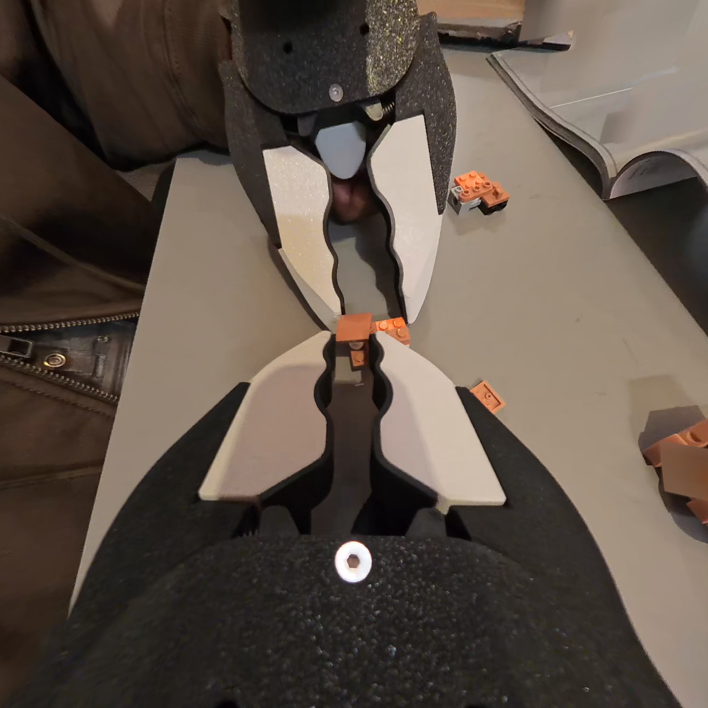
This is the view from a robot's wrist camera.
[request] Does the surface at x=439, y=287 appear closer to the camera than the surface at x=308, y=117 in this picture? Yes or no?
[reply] No.
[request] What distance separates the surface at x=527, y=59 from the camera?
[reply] Estimated at 26.7 centimeters.
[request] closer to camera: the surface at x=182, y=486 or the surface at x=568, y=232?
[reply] The surface at x=182, y=486 is nearer.
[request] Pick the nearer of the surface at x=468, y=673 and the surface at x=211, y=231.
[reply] the surface at x=468, y=673
